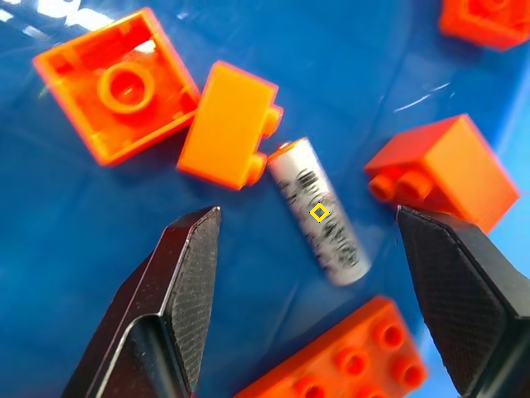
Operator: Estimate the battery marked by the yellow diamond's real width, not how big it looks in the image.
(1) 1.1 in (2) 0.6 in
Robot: (2) 0.6 in
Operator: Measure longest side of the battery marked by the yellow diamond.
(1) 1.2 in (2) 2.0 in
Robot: (2) 2.0 in
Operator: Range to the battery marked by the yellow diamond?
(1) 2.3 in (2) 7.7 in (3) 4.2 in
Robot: (3) 4.2 in
